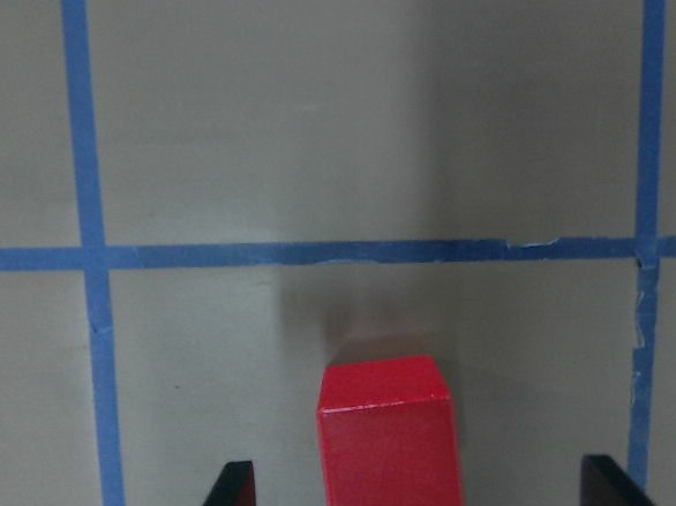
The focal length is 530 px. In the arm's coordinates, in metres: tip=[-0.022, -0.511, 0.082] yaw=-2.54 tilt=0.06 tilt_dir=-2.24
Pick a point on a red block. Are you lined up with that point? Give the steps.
Red block: at (385, 415)
Going straight down, the gripper lands at: (403, 432)
Error right in the image ~ -0.007 m
Error up in the image ~ 0.006 m
Image right, in the arm's axes = (cos(yaw), sin(yaw)) = (cos(-2.54), sin(-2.54)) = (-0.824, -0.566)
Image up, in the arm's axes = (-sin(yaw), cos(yaw)) = (0.566, -0.824)
Move = error right * image right + error up * image up = -0.007 * (-0.824, -0.566) + 0.006 * (0.566, -0.824) = (0.009, -0.001) m
New position = tip + move = (-0.022, -0.511) + (0.009, -0.001) = (-0.013, -0.512) m
Distance to move = sqrt(0.009**2 + (-0.001)**2) = 0.009 m
Lined up (within 0.02 m)? 0.009 < 0.02, so yes
